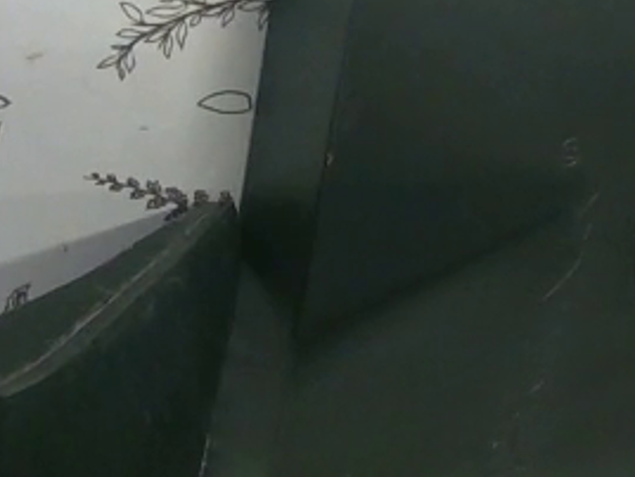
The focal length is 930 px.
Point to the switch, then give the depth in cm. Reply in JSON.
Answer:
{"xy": [510, 134], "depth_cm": 14.2}

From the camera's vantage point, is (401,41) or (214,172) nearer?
(401,41)

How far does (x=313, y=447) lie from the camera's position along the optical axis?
155 millimetres

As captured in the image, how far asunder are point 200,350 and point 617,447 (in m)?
0.11

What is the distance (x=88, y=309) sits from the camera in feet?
0.34

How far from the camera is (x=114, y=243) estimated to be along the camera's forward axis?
14.9 centimetres

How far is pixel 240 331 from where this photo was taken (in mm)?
157

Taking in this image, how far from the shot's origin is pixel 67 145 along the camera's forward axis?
13.7 centimetres

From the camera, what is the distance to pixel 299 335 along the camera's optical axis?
0.14 m

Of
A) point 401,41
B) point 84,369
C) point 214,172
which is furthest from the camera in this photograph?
point 214,172

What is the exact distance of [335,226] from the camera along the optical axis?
135 millimetres

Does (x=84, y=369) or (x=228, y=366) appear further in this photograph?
(x=228, y=366)

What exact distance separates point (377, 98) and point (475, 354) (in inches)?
2.20

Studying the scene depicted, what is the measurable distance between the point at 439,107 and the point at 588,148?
33 millimetres

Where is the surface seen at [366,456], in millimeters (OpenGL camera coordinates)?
(9, -36, -162)

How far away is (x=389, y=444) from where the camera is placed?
0.16m

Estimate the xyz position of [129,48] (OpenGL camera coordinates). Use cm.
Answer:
(-2.6, 2.7, -13.4)

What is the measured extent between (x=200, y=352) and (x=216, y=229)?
1.8 cm
